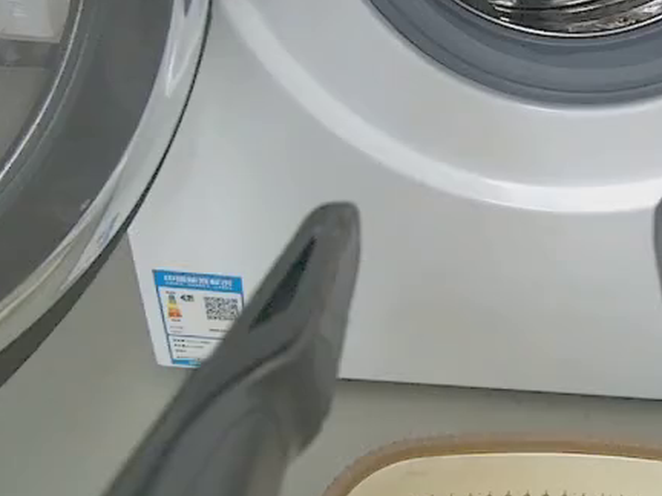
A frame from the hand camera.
Give me the depth of point (580, 421).
Answer: about 0.654 meters
I'm wondering how far point (154, 75) is from point (261, 186).
Answer: about 0.237 meters
Tell me if point (350, 412) is nearer to the camera than 0.28 meters. (Y/N)
Answer: N
Of point (572, 227) and point (154, 75), which has the smaller depth?
Answer: point (154, 75)
Could you tell me how far apart point (572, 227) and point (350, 412) really are?
Answer: about 0.265 meters
Give me the depth of point (261, 186).
Answer: about 0.556 meters
Find the depth of point (212, 190).
Answer: about 0.567 meters
